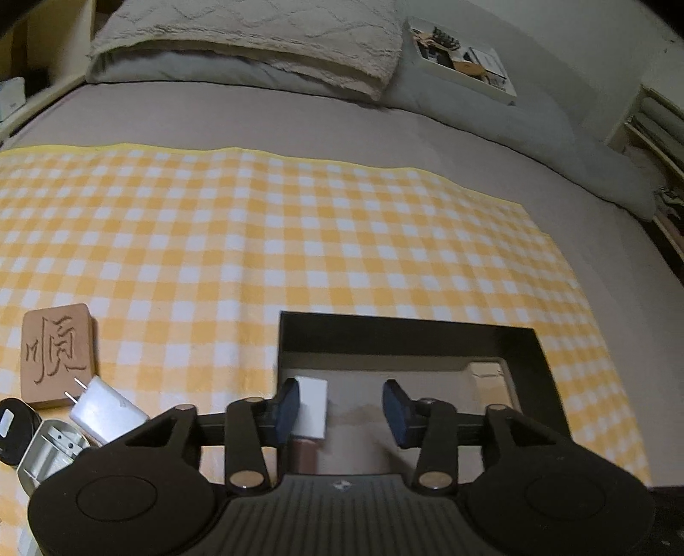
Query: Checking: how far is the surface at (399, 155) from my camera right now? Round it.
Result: Looks like 0.50 metres.
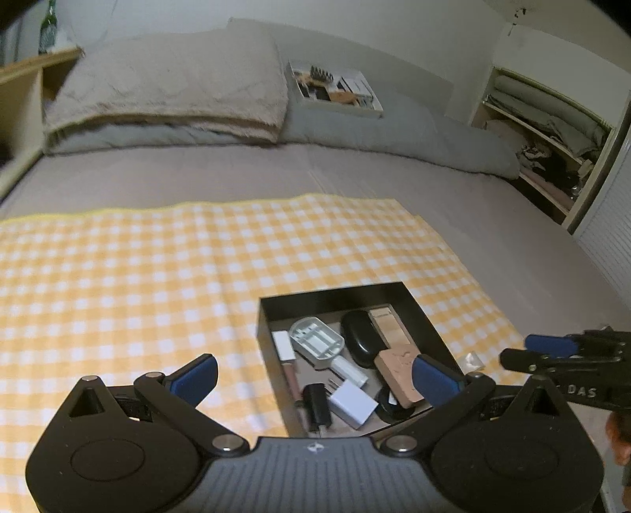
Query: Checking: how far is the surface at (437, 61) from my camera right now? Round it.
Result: Looks like 1.06 metres.
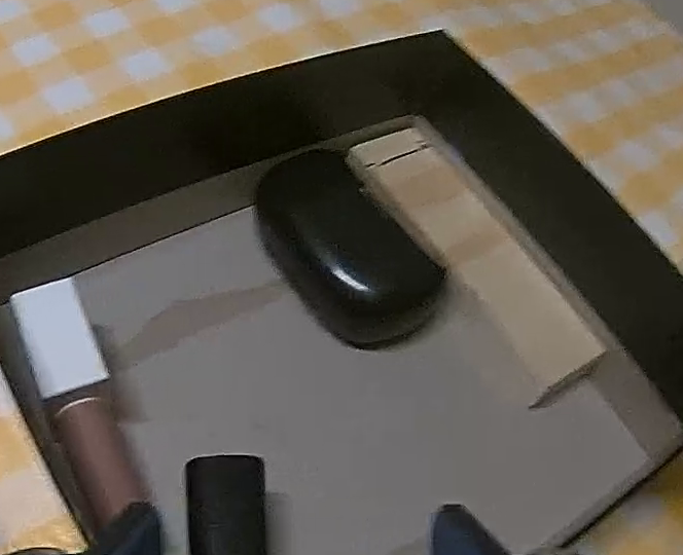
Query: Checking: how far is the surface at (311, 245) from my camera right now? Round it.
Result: Looks like 0.27 metres.
